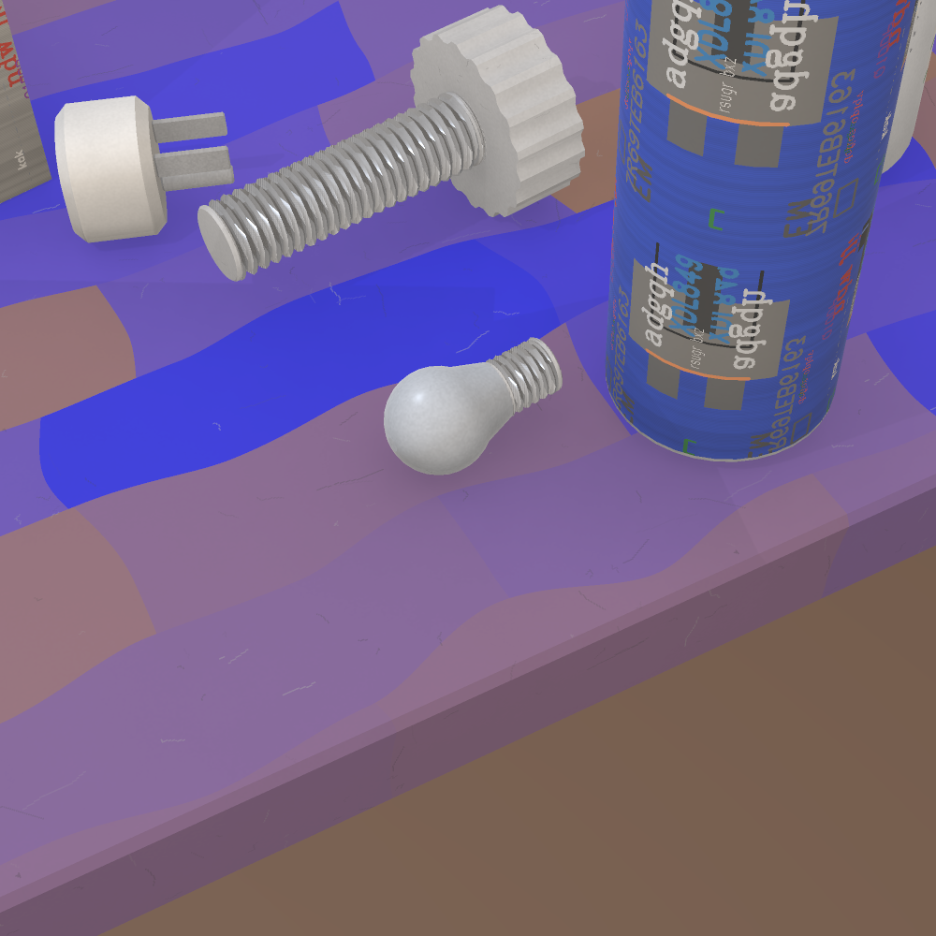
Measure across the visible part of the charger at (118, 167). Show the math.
Real size ≈ 4.1 cm
Opposite edges: (59, 175), (228, 154)
Apparent size = √((228 - 59)² + (175 - 154)²) = 170 px
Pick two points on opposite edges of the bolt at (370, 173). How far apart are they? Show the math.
Real size ≈ 9.3 cm
Opposite edges: (211, 253), (563, 77)
Apparent size = √((563 - 211)² + (253 - 77)²) = 394 px
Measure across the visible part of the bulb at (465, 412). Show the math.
Real size ≈ 4.2 cm
Opposite edges: (385, 435), (560, 386)
Apparent size = √((560 - 385)² + (435 - 386)²) = 182 px
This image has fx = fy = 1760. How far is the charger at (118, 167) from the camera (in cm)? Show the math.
Distance = focal length · real size / apparent size = 1760 · 4.1 / 170 = 42.4 cm
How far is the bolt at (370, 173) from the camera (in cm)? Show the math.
Distance = focal length · real size / apparent size = 1760 · 9.3 / 394 = 41.5 cm
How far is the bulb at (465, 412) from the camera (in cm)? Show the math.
Distance = focal length · real size / apparent size = 1760 · 4.2 / 182 = 40.6 cm
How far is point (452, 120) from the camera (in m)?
0.425
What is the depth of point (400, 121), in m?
0.426
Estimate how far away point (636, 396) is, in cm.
39.0
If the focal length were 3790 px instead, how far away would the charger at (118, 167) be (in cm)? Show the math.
Distance = focal length · real size / apparent size = 3790 · 4.1 / 170 = 91.4 cm
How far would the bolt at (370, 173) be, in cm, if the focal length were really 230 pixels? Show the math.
Distance = focal length · real size / apparent size = 230 · 9.3 / 394 = 5.4 cm
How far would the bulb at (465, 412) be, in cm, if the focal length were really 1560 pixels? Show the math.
Distance = focal length · real size / apparent size = 1560 · 4.2 / 182 = 36.0 cm
